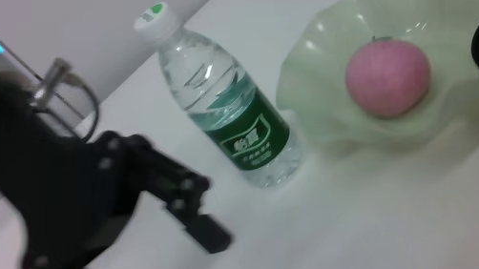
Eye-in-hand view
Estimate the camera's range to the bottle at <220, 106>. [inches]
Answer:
17.5 in
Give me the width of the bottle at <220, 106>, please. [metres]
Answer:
0.056 m
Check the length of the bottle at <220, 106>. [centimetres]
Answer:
18.0 cm
